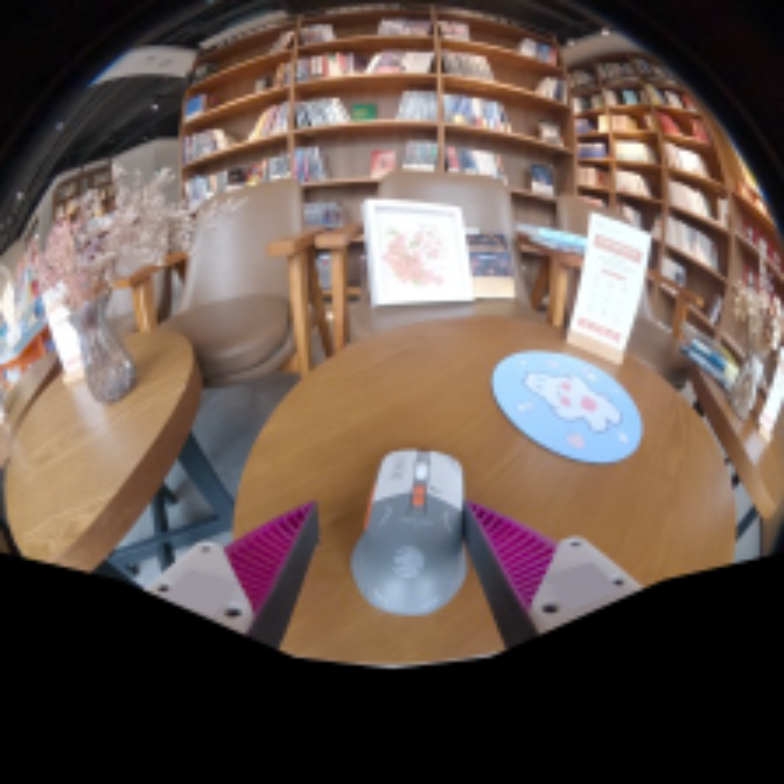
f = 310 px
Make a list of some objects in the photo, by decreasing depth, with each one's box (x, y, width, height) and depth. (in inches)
- book: [371, 150, 25, 28]; 60.6 in
- book: [528, 164, 25, 32]; 56.9 in
- brown leather armchair: [116, 178, 216, 207]; 36.2 in
- brown leather armchair: [315, 172, 227, 178]; 33.0 in
- book: [466, 231, 48, 67]; 32.7 in
- white picture frame: [364, 200, 108, 108]; 29.7 in
- white desk calendar: [567, 214, 84, 150]; 13.1 in
- round blue mouse pad: [494, 354, 150, 108]; 12.1 in

